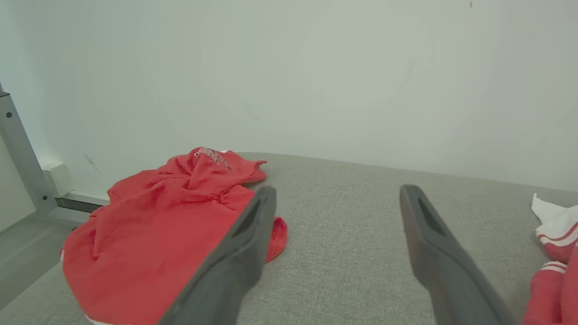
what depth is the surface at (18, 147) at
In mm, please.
That's 788 mm.
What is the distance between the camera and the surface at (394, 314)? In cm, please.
About 22.6 cm.
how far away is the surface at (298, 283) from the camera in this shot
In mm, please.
Maybe 262 mm.
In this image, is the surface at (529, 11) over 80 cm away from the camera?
no
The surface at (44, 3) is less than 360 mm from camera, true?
no
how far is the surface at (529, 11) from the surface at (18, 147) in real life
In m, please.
It comes to 1.105 m.
